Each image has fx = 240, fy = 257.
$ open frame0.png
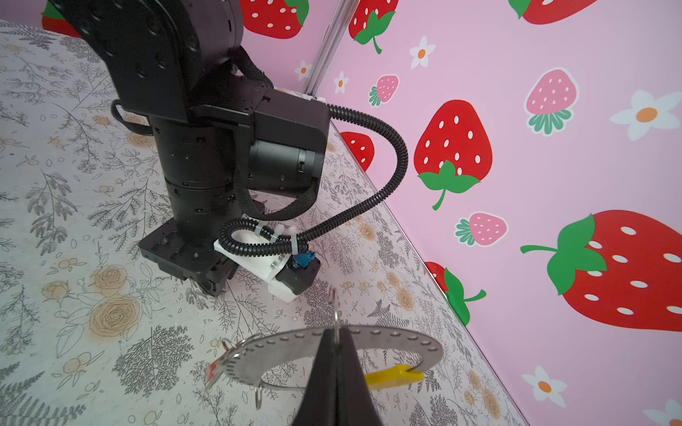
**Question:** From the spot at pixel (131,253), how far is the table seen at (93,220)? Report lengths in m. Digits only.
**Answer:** 0.059

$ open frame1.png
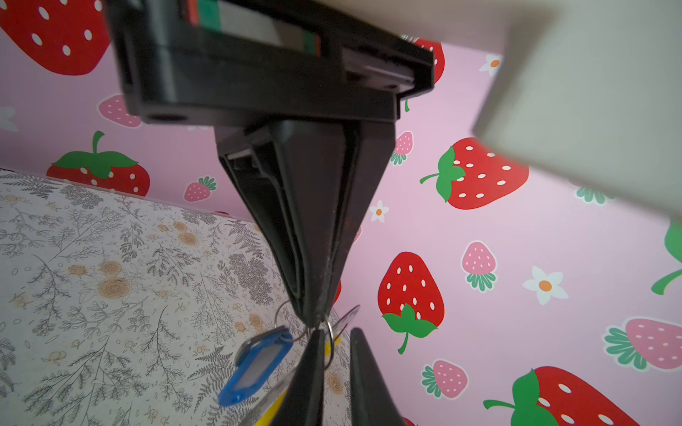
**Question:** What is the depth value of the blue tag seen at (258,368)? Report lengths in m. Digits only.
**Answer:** 0.112

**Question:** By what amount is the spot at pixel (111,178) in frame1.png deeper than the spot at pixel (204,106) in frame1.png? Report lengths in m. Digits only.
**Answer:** 0.523

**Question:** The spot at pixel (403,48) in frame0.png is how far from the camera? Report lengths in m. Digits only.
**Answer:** 0.590

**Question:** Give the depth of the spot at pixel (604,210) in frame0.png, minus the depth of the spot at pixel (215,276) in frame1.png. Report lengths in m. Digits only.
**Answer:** -0.150

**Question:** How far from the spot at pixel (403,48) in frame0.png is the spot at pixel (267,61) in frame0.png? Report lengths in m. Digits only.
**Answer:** 0.386

